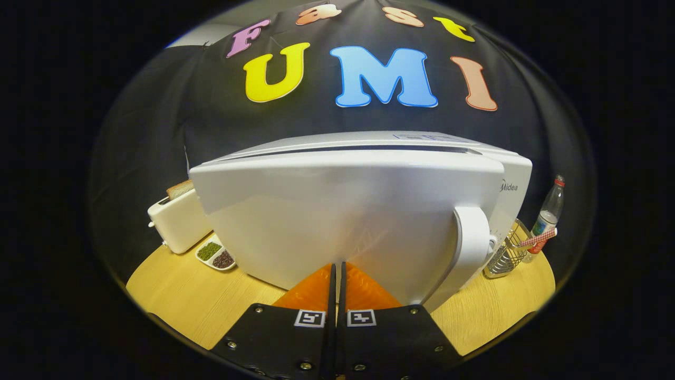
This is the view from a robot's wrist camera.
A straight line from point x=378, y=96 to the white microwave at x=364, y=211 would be 513 millimeters long.
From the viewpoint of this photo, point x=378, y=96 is 450 millimeters away.
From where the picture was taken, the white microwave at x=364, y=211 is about 114 millimeters away.
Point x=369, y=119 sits 491 millimeters from the camera.
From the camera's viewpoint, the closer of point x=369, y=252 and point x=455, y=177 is point x=455, y=177.
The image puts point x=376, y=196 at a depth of 107 millimeters.
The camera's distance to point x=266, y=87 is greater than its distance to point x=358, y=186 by 365 millimeters.
